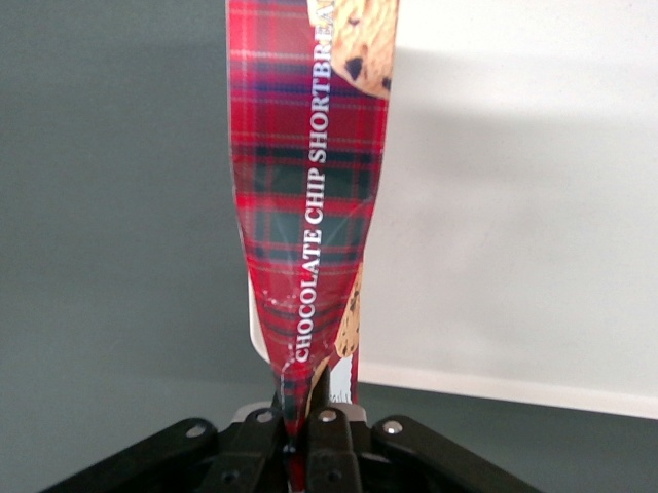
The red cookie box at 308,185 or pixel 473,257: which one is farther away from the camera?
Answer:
pixel 473,257
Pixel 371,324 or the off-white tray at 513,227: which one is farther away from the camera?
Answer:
pixel 371,324
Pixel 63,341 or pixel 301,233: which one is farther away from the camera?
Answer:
pixel 63,341
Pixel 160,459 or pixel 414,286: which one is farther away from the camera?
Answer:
pixel 414,286
